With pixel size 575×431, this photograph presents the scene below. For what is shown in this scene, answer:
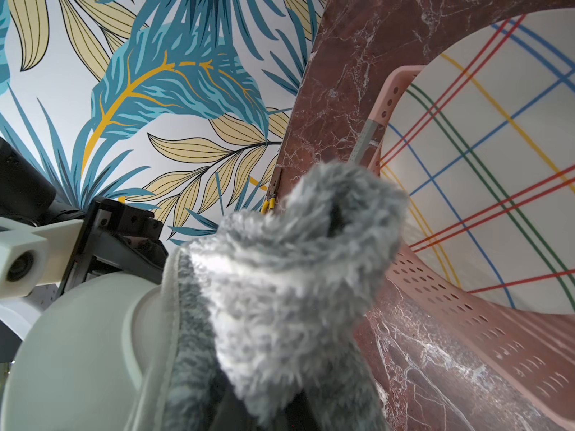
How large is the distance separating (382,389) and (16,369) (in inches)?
16.57

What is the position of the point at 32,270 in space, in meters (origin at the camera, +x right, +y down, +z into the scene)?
(-0.168, 0.034, 0.143)

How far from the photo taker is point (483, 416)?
288 mm

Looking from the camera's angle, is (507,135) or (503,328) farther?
(503,328)

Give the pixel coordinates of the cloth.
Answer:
(283, 279)

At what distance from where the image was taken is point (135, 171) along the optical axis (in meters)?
0.589

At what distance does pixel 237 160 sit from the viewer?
2.365ft

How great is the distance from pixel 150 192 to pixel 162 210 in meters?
0.059

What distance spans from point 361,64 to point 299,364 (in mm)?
539

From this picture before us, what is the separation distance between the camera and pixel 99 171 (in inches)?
21.50

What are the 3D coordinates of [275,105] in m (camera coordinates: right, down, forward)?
(-0.040, -0.304, 0.712)

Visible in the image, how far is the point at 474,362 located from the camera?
0.299 m

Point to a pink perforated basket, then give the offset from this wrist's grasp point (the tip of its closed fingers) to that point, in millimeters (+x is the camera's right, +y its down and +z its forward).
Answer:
(484, 336), offset (195, 58, 158)

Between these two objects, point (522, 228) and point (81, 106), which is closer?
point (522, 228)

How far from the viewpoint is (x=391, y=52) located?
1.417 ft

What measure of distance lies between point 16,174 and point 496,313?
1.586 ft

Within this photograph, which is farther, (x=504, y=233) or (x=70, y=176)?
(x=70, y=176)

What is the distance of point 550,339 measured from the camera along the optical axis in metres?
0.255

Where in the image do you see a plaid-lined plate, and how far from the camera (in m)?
(503, 168), 0.255 m

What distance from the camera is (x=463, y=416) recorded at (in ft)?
0.990
